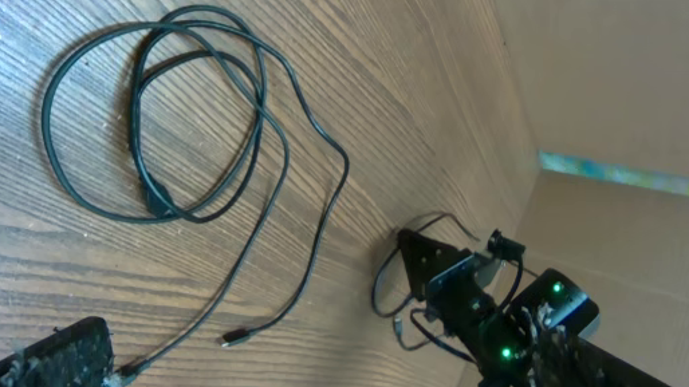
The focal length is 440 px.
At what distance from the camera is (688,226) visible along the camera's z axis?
2.863ft

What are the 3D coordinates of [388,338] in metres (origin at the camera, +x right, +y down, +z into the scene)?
(0.063, 0.212, 0.642)

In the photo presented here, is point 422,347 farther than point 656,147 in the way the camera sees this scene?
No

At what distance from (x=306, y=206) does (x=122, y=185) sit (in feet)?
0.613

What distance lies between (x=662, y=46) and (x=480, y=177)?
315mm

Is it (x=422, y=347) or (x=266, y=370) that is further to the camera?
(x=422, y=347)

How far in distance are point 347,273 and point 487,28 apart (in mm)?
429

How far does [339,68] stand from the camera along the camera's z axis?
0.430 meters

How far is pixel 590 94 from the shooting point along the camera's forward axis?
76.6 centimetres

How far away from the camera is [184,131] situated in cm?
31.6

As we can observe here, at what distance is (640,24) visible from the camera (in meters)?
0.597

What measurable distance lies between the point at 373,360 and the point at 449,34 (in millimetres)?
464

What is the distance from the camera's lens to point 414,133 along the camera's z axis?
56.8cm

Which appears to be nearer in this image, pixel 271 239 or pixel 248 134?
pixel 248 134

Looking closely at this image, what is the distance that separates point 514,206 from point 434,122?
45.1 cm

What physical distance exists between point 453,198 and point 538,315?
0.289m

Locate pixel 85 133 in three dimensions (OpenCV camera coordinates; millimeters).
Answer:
(-161, -37, 263)

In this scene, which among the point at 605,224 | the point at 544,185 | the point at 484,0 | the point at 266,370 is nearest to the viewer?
the point at 266,370

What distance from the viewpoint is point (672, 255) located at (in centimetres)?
86.7

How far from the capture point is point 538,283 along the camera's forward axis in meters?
0.468

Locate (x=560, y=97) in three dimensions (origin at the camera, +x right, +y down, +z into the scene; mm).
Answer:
(395, -177, 805)

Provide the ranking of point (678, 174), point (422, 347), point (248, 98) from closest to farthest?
point (248, 98) → point (422, 347) → point (678, 174)

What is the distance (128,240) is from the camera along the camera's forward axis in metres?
0.300
